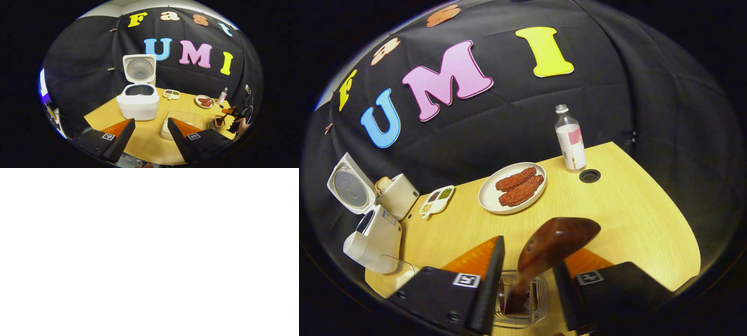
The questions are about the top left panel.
In camera coordinates, the cooker @ (x=138, y=103) has a depth of 33.4 cm.
In camera coordinates, the point at (x=167, y=58) has a depth of 73.8 cm.
In camera coordinates, the point at (x=139, y=127) has a depth of 37.5 cm.
In camera coordinates, the point at (x=102, y=70) has a depth of 84.3 cm.
In camera coordinates, the point at (x=112, y=88) has a depth of 105.4 cm.
